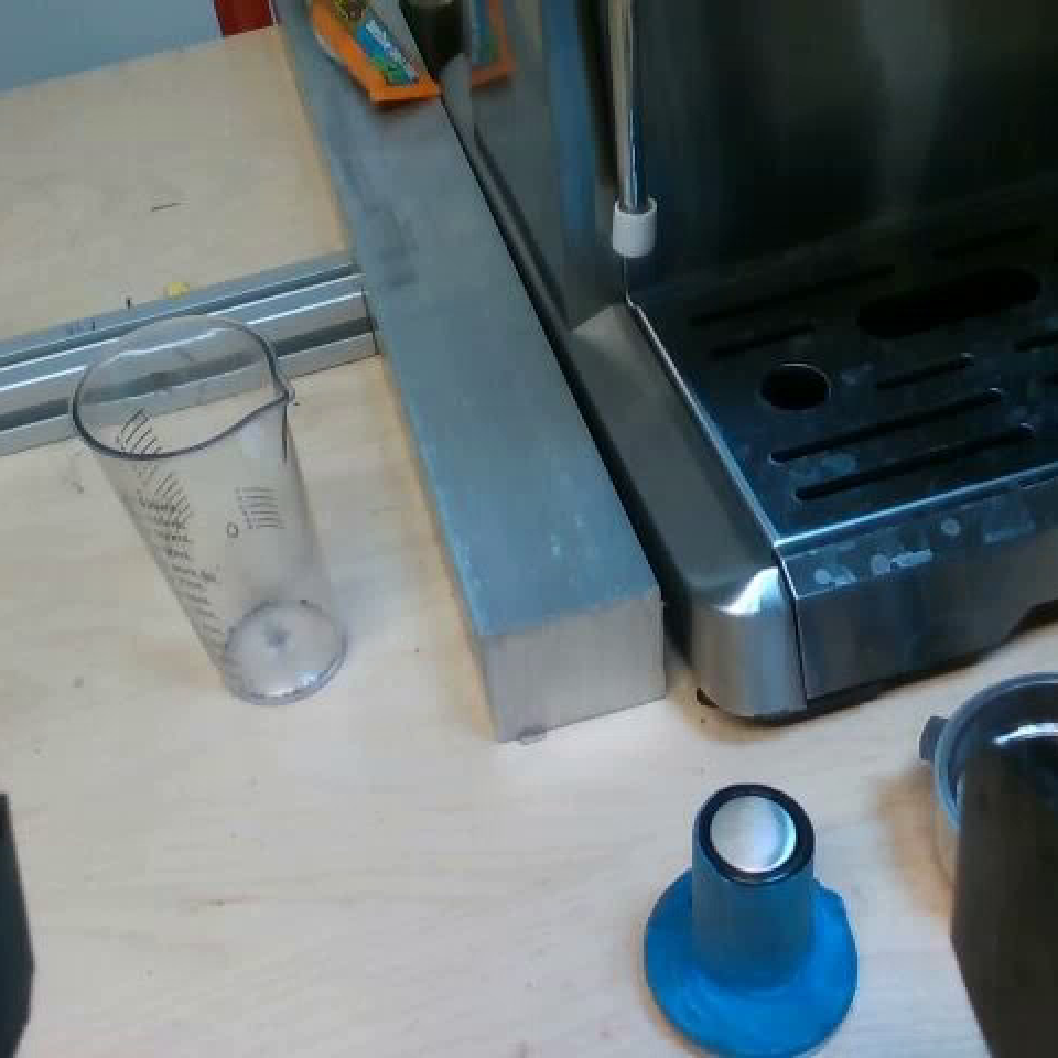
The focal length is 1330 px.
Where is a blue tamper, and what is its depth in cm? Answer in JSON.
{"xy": [752, 957], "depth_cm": 29.8}
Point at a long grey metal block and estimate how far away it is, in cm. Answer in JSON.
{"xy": [560, 600], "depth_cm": 35.3}
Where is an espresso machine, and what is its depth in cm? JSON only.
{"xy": [825, 236], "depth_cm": 42.3}
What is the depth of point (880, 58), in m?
0.38
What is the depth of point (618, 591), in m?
0.35
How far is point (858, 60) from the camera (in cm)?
38.2
